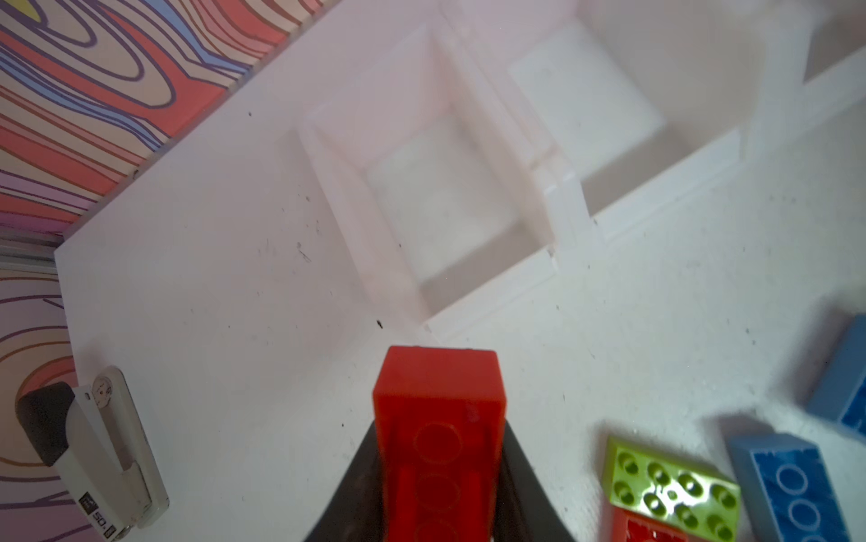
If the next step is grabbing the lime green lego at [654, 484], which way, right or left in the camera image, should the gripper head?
Right.

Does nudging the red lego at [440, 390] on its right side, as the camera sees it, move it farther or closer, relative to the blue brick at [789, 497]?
Farther.

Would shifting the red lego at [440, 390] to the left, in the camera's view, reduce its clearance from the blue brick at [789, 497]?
No.

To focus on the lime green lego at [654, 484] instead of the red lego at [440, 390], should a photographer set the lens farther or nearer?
Farther.

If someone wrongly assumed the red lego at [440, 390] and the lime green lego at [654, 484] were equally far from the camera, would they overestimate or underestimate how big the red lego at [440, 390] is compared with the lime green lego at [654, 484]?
Overestimate.

